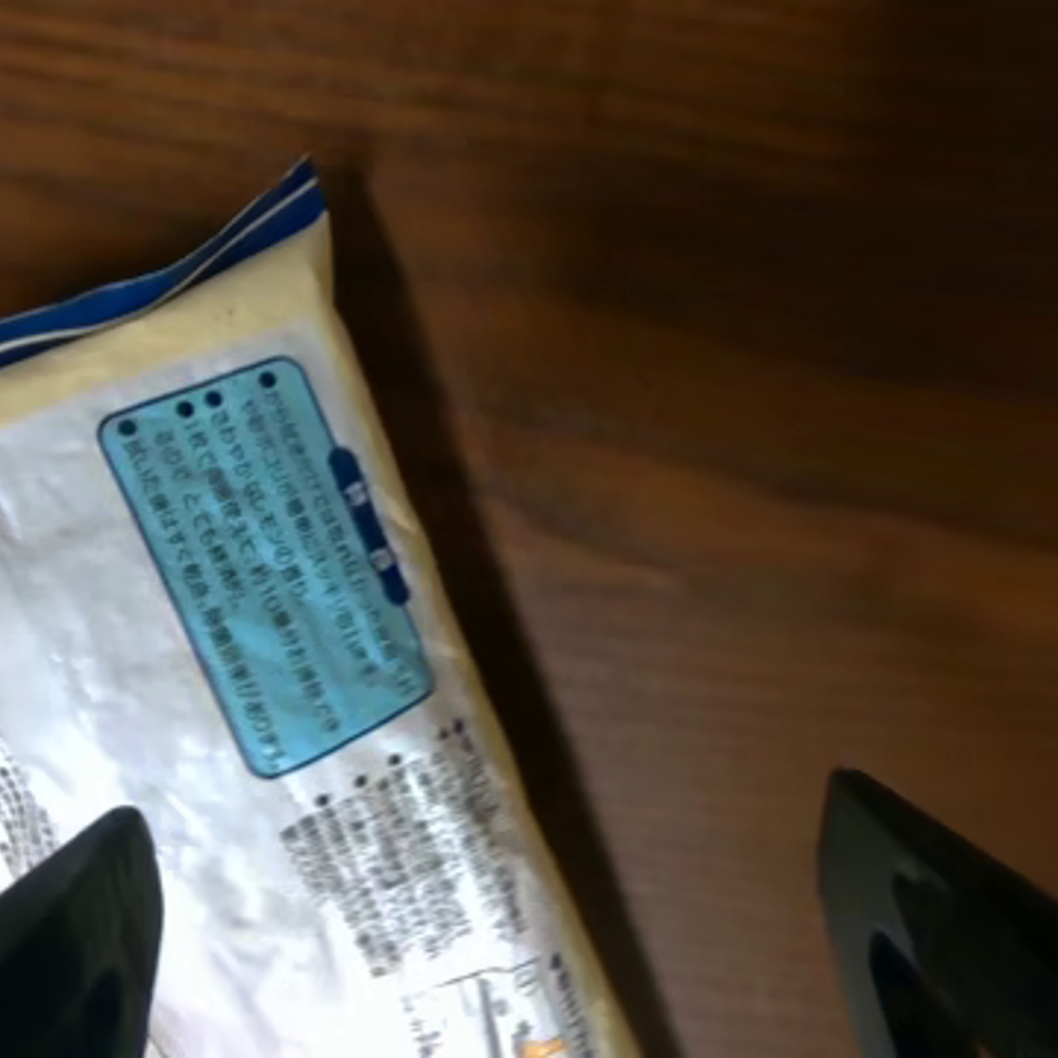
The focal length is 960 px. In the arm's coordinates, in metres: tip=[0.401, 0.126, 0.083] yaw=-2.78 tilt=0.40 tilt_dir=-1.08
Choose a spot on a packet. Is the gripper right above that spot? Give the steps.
Packet: at (19, 592)
Where the gripper would land: (479, 728)
Gap right in the picture ~ -0.067 m
Gap up in the picture ~ 0.023 m
Picture right, in the arm's axes = (cos(yaw), sin(yaw)) = (cos(-2.78), sin(-2.78)) = (-0.935, -0.354)
Picture up, in the arm's axes = (-sin(yaw), cos(yaw)) = (0.354, -0.935)
Move = gap right * picture right + gap up * picture up = -0.067 * (-0.935, -0.354) + 0.023 * (0.354, -0.935) = (0.071, 0.002) m
Target = tip + move = (0.401, 0.126) + (0.071, 0.002) = (0.472, 0.128) m
Distance to move = sqrt(0.071**2 + 0.002**2) = 0.071 m
Lined up (within 0.02 m)? 0.071 >= 0.02, so no
